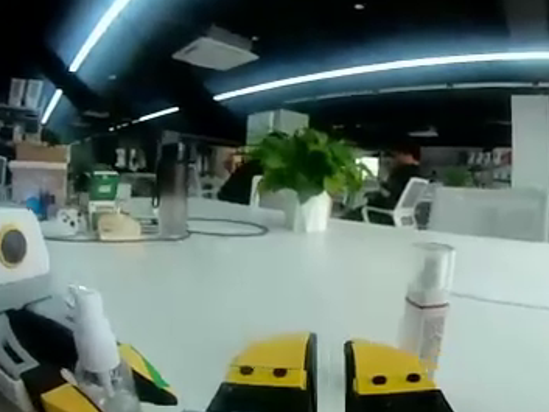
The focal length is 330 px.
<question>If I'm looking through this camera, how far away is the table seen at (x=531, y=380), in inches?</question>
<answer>About 7.7 inches</answer>
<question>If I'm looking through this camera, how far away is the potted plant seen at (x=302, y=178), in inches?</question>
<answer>About 36.7 inches</answer>
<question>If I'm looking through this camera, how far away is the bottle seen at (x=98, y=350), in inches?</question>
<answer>About 5.2 inches</answer>
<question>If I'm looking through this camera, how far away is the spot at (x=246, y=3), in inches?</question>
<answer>About 117.7 inches</answer>
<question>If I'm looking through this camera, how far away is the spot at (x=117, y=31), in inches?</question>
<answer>About 139.2 inches</answer>
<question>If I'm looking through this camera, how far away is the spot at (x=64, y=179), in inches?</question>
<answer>About 40.7 inches</answer>
